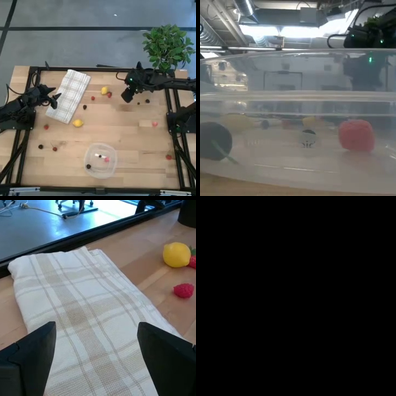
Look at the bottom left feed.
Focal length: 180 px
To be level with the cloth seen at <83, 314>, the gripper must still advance 10 centimeters.
